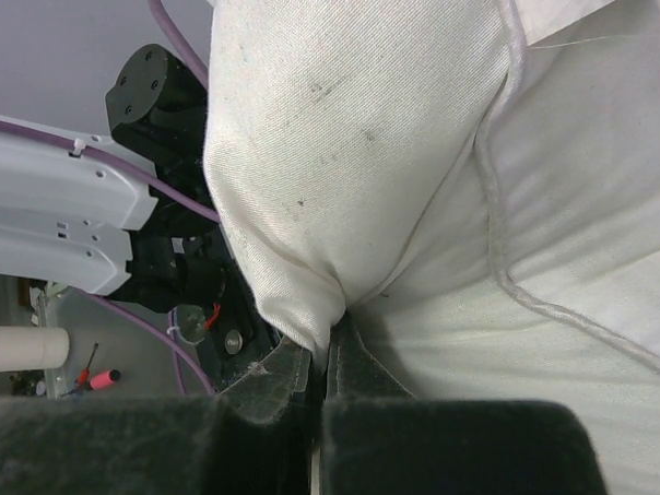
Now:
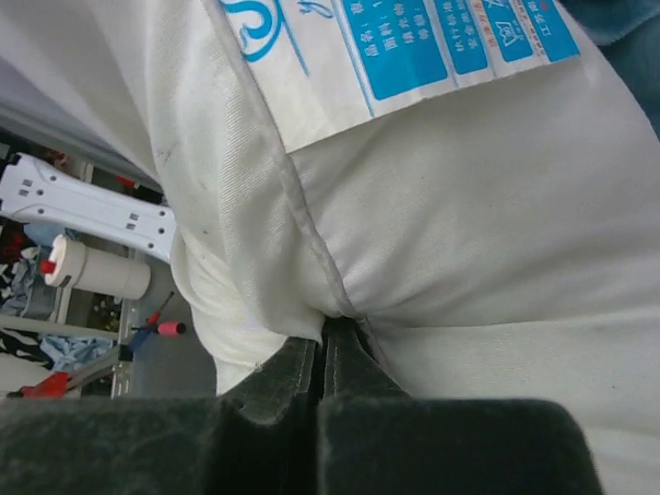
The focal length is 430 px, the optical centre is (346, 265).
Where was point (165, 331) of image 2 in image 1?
[99, 384]
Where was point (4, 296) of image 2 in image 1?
out of view
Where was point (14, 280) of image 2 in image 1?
out of view
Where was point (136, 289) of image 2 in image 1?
[56, 356]
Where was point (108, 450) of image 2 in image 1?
on the gripper
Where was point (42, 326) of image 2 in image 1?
out of view
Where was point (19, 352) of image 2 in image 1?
out of view
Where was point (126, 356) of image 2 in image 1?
hidden
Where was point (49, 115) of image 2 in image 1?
out of view
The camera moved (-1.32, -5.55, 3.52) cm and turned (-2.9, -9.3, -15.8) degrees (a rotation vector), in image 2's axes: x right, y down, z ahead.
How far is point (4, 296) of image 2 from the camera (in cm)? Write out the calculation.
In image 1: out of view, so can't triangulate
Depth ≈ 177.6 cm
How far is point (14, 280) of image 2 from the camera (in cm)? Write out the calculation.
In image 1: out of view, so can't triangulate
Depth ≈ 180.5 cm
